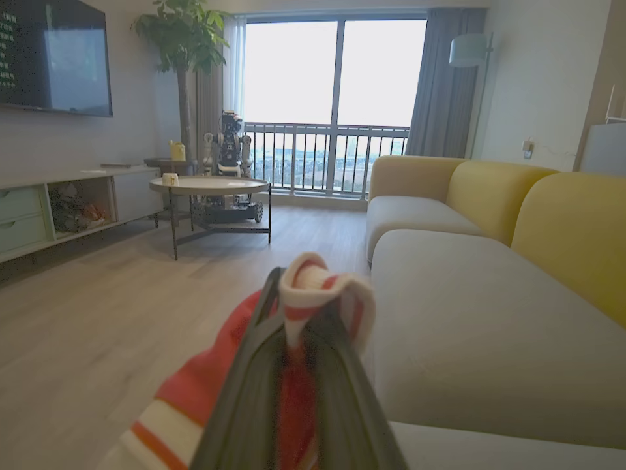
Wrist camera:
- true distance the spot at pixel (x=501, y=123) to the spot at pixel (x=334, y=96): 1.6 m.
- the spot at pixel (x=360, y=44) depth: 3.2 m.
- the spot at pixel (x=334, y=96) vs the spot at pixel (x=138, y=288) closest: The spot at pixel (x=138, y=288).
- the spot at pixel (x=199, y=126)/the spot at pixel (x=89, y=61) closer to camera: The spot at pixel (x=89, y=61).
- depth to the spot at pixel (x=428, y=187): 2.5 m.
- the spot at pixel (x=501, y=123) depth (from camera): 2.4 m.
